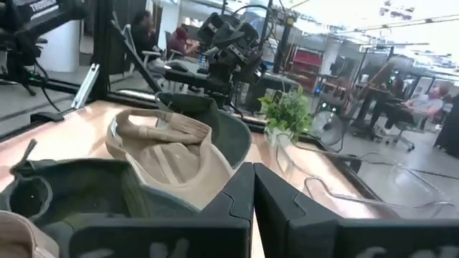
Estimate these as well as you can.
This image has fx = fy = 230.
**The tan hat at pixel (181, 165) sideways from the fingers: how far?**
Left: 0.107 metres.

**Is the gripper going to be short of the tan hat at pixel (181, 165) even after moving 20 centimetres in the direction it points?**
Yep.

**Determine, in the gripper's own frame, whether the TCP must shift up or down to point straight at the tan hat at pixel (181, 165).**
Down.

